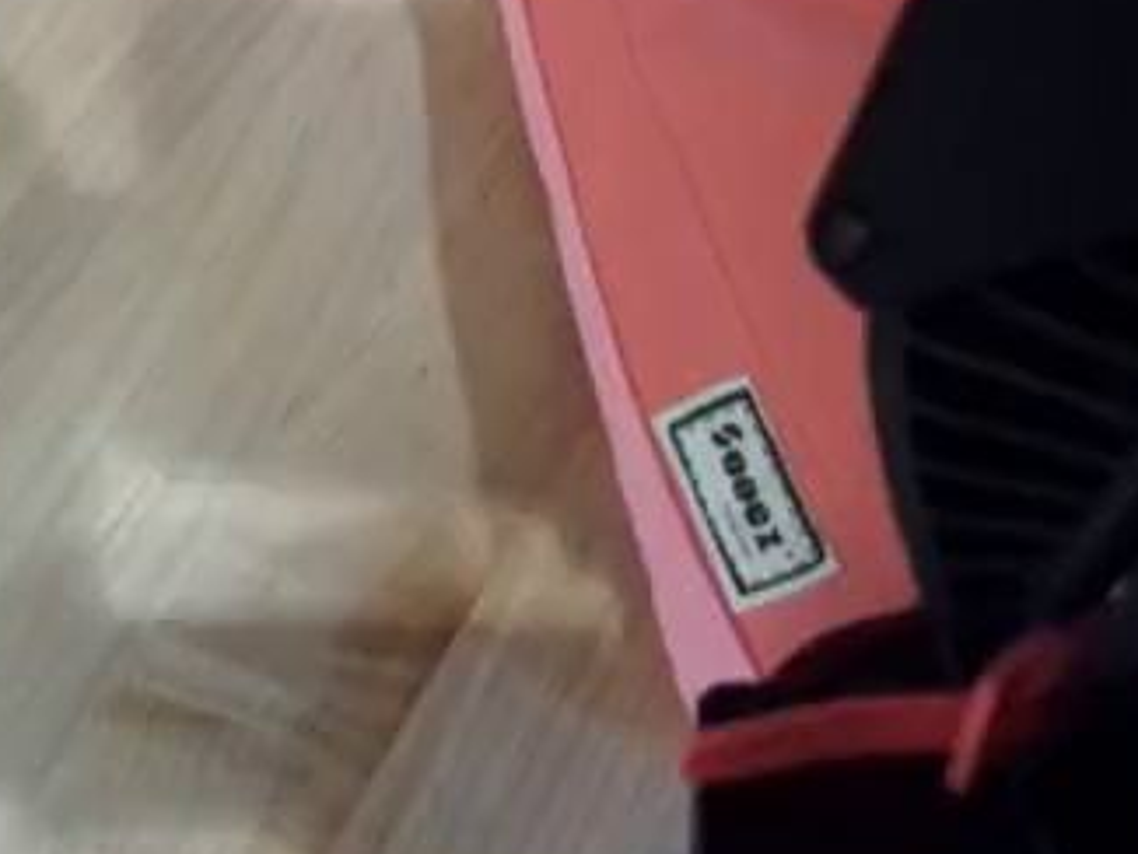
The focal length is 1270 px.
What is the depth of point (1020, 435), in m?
0.128
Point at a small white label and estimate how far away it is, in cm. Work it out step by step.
Position in the image: (754, 523)
Endpoints: (694, 400), (786, 593)
Size in pixels = sqrt((786 - 694)^2 + (593 - 400)^2) = 214 px
Real size ≈ 3.0 cm
Distance = focal length * real size / size in pixels = 1270 * 3.0 / 214 = 17.8 cm
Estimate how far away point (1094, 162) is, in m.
0.131
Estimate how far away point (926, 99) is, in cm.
14.3
